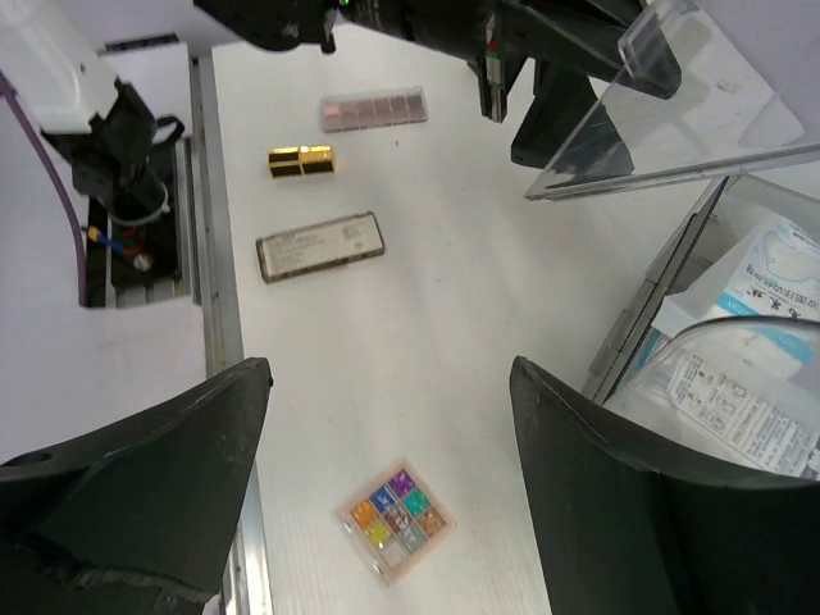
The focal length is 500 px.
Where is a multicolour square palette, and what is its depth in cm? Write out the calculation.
Position in the image: (397, 519)
Endpoints: (369, 486), (421, 555)
Size in pixels = sqrt((421 - 369)**2 + (555 - 486)**2) = 86 px
Actual size ~ 6.9 cm
Depth = focal length * actual size / size in pixels = 500 * 6.9 / 86 = 40.1 cm
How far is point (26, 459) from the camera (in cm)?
7.5
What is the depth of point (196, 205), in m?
0.58
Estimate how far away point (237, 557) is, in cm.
40.2
